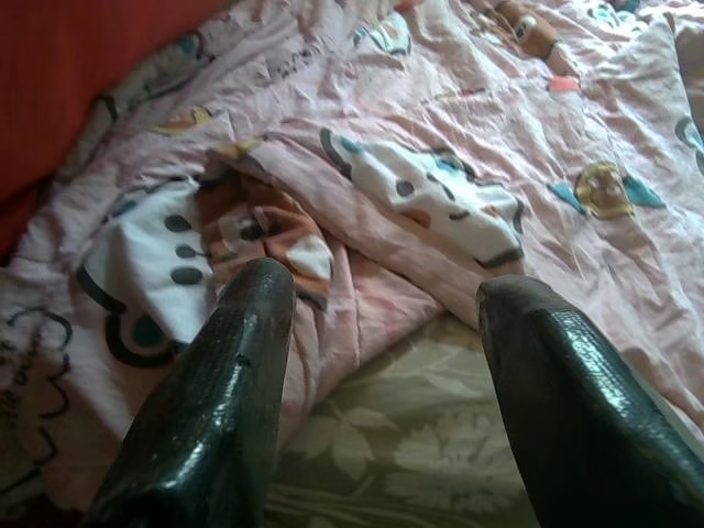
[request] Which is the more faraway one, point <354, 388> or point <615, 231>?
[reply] point <615, 231>
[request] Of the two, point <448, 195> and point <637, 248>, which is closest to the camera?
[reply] point <448, 195>
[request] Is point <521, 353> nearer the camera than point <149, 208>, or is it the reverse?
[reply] point <521, 353>
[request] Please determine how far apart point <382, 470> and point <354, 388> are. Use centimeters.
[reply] 6.5
